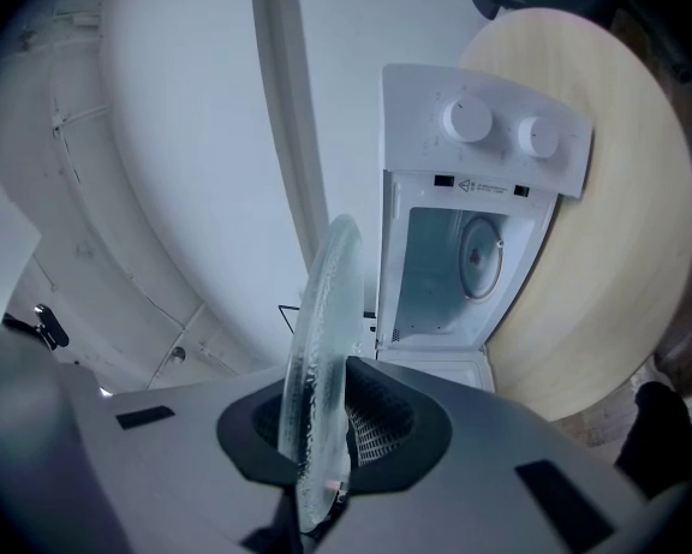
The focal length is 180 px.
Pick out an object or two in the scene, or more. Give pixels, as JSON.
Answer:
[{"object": "microwave", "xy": [470, 210]}, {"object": "plate", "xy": [327, 319]}]

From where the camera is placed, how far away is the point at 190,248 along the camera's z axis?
129.0cm

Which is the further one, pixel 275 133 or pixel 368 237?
pixel 368 237

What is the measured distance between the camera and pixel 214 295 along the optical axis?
1.73 m

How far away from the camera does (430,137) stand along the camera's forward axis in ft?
0.40

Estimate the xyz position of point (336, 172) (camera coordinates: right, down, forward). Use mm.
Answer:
(-46, -536, 851)

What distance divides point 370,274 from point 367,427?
4.061 ft

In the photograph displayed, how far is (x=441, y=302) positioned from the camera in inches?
18.02

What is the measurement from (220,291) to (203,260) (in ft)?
1.37

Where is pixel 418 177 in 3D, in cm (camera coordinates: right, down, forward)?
(7.9, -10.8, 17.3)

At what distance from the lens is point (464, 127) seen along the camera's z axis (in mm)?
101

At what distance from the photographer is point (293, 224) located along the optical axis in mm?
964

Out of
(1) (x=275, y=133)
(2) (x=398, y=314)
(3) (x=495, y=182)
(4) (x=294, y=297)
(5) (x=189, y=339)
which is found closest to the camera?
(3) (x=495, y=182)

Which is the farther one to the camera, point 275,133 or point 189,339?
point 189,339

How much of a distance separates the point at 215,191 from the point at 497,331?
1382mm

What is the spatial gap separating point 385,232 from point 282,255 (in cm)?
103.7

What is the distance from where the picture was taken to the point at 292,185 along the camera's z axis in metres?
0.88

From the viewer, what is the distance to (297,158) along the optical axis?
2.700ft
